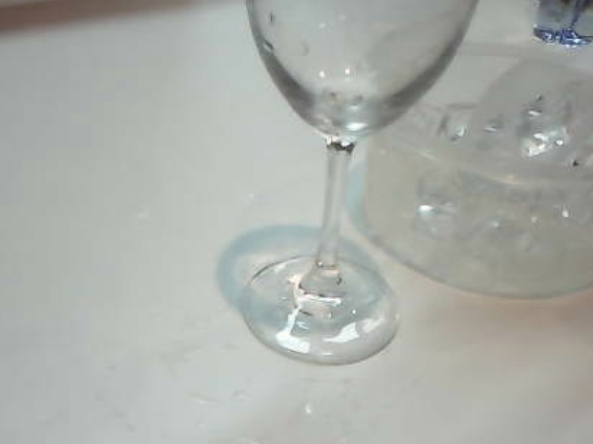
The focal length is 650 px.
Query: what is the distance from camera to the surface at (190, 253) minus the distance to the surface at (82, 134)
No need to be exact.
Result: -96 millimetres.
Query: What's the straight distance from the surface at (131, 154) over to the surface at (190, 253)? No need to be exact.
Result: 110 millimetres.
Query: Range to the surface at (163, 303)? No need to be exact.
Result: 301 millimetres.
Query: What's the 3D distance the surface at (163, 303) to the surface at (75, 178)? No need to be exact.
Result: 126 millimetres.
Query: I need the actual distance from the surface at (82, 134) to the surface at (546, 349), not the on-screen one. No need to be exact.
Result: 309 millimetres.
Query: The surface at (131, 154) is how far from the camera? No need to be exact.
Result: 413 millimetres.
